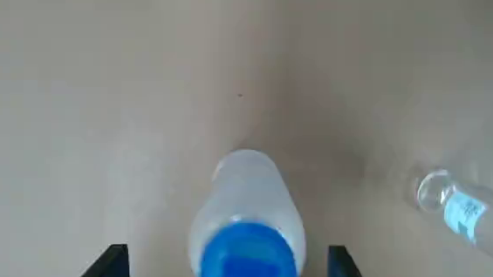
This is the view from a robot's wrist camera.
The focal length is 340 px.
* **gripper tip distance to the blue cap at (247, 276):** 0.014 m
